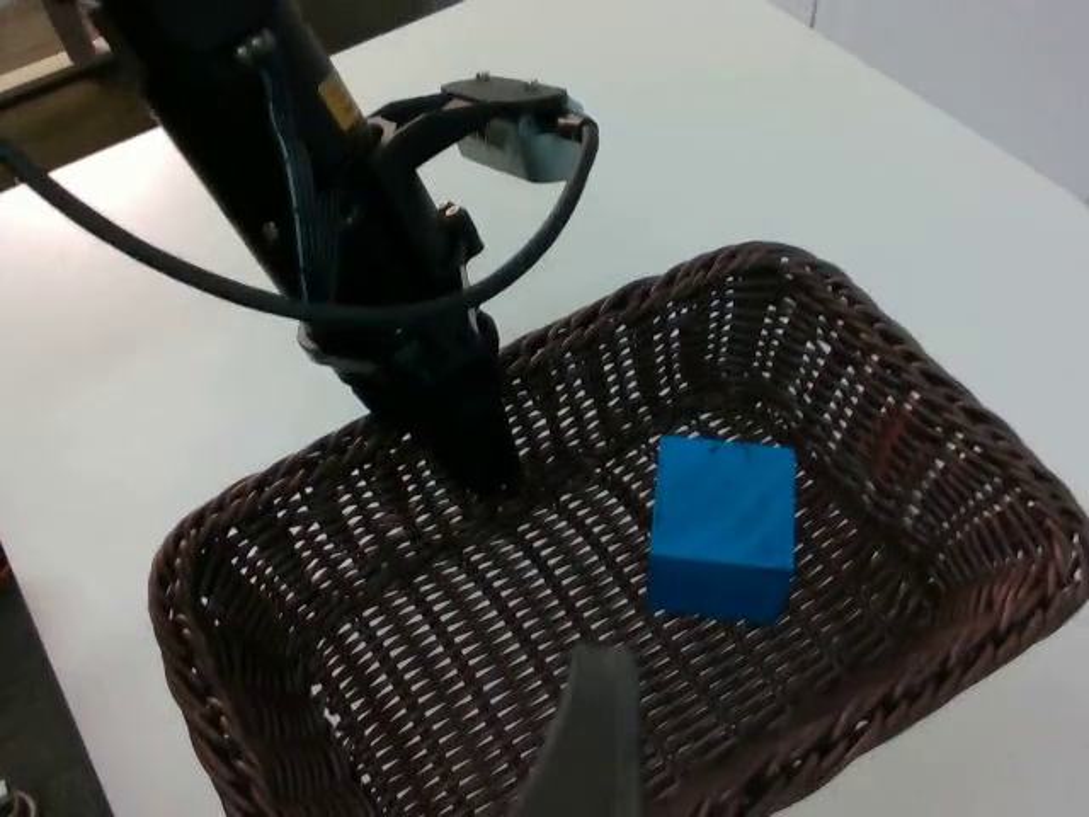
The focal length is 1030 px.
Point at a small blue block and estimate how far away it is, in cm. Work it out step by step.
Position in the image: (732, 569)
Edge pixels: (716, 619), (732, 444)
Span in pixels = √((732 - 716)² + (619 - 444)²) = 176 px
Real span ≈ 8.2 cm
Distance from the camera = focal length · real span / span in pixels = 1030 · 8.2 / 176 = 48.0 cm
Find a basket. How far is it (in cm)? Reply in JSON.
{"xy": [368, 625], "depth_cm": 50.3}
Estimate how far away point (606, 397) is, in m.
0.532
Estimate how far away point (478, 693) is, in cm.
48.1
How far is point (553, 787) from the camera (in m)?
0.085
